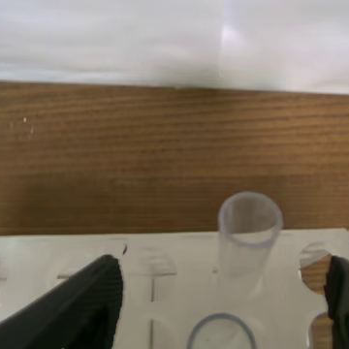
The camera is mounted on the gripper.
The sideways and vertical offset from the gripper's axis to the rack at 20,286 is 13 cm to the left and 8 cm down.
